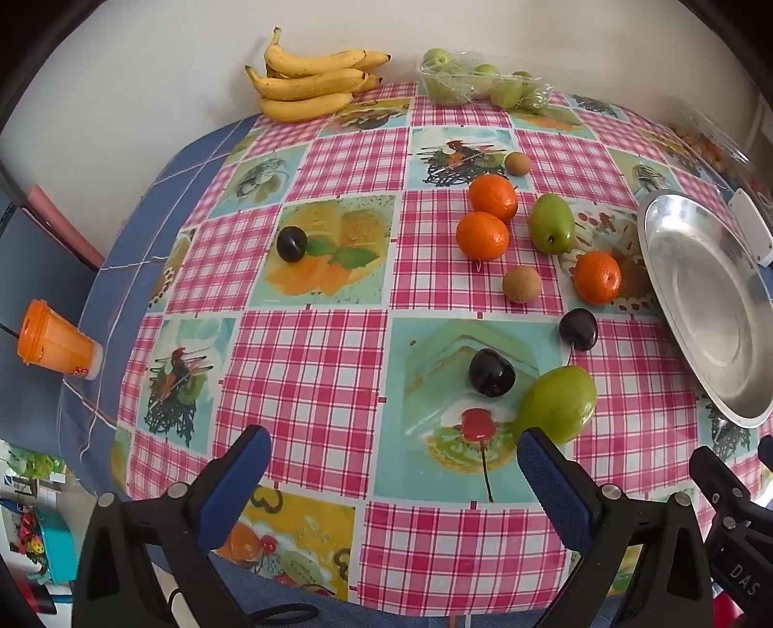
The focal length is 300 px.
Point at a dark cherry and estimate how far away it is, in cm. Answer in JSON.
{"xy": [492, 376], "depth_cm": 15.5}
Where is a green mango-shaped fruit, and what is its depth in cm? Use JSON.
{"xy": [559, 402], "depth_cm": 13.1}
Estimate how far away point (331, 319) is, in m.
0.21
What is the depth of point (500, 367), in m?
0.16
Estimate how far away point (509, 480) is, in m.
0.15
